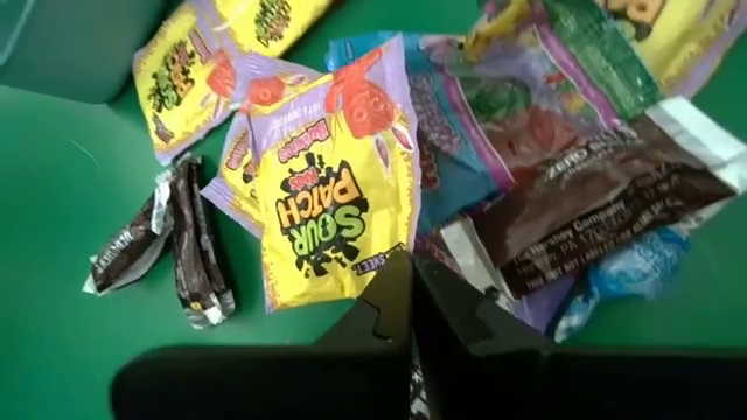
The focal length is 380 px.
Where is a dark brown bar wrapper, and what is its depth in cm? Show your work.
Location: (619, 188)
Edges: (574, 147), (621, 244)
Span in the image = √((621 − 574)² + (244 − 147)²) = 108 px
Physical span ≈ 2.9 cm
Distance from the camera = focal length × physical span / span in the image = 380 × 2.9 / 108 = 10.2 cm
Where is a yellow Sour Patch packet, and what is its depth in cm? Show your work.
Location: (339, 173)
Edges: (328, 75), (349, 296)
Span in the image = √((349 − 328)² + (296 − 75)²) = 222 px
Physical span ≈ 7.6 cm
Distance from the camera = focal length × physical span / span in the image = 380 × 7.6 / 222 = 13.0 cm
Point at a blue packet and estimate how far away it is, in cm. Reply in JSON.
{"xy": [458, 184], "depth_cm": 12.6}
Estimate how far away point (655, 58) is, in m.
0.11
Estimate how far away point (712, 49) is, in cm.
11.2
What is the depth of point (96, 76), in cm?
22.3
